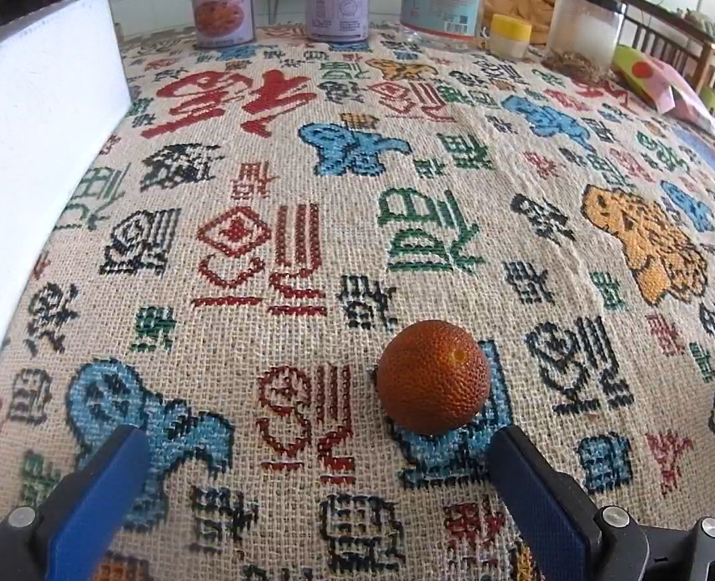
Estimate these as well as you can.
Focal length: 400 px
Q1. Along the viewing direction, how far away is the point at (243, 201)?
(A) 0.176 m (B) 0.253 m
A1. (A)

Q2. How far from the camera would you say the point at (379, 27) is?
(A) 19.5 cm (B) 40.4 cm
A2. (B)

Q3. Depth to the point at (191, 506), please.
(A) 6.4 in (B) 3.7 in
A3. (B)

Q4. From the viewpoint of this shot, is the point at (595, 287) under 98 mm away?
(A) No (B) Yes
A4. (A)

